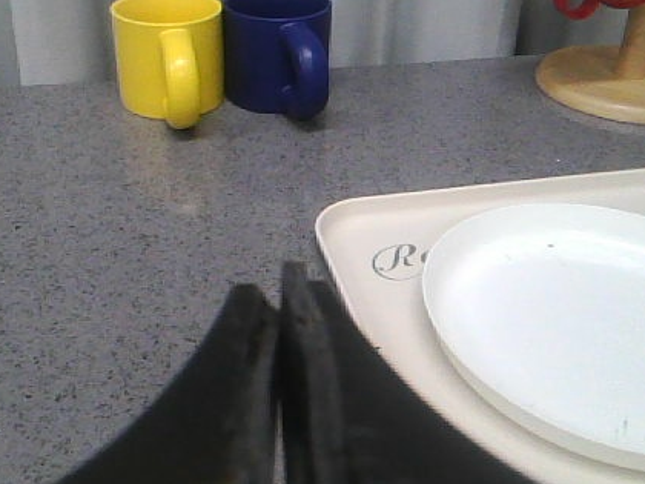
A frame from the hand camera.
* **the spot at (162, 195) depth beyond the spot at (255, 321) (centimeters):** 38.8
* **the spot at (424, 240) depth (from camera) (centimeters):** 46.3
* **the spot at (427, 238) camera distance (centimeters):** 46.4
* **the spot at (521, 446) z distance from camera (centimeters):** 34.1
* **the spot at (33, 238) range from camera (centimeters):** 45.0
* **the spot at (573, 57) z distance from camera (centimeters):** 68.7
